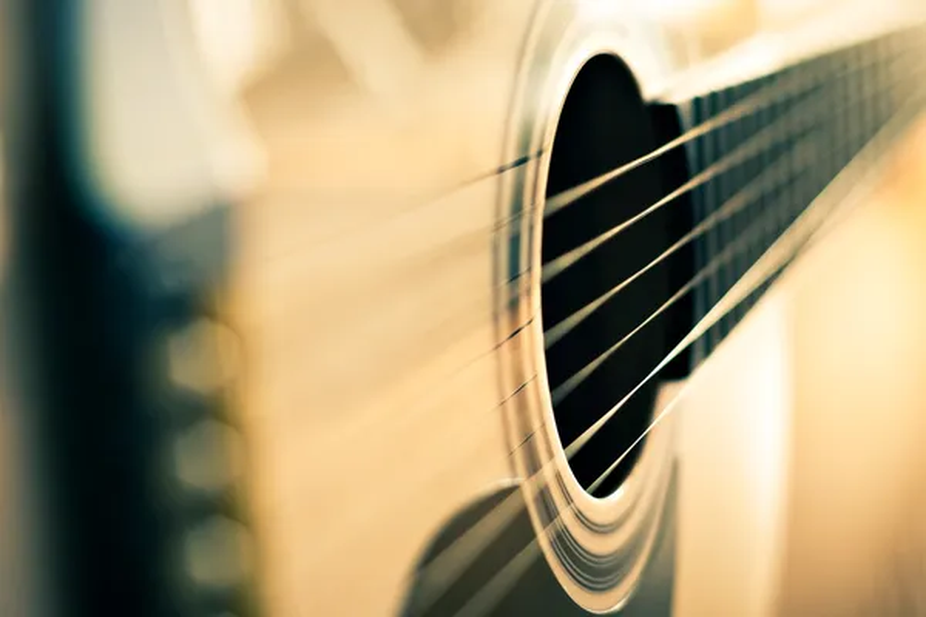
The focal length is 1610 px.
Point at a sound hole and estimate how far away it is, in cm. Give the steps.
Location: (570, 290)
Edges: (604, 56), (604, 494)
Size in pixels = 494 - 56 = 438 px
True size: about 9.9 cm
Depth = focal length * true size / size in pixels = 1610 * 9.9 / 438 = 36.4 cm
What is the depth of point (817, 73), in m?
0.449
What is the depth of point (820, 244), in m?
0.456
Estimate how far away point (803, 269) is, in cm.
44.7
